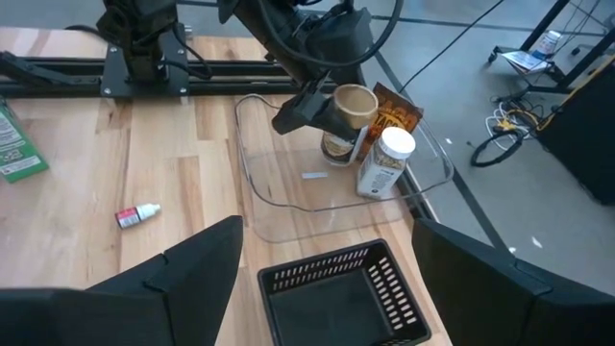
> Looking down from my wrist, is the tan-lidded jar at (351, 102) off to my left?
nope
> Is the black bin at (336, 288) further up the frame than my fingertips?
nope
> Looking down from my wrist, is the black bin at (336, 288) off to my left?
nope
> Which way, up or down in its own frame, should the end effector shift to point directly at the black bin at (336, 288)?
down
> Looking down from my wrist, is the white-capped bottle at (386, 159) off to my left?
nope
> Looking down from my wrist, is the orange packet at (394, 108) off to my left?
nope
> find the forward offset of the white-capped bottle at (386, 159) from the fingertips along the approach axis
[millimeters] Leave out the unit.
278
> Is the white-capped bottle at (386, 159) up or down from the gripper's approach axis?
down
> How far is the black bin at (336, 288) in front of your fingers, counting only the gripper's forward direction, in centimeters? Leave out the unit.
20.6
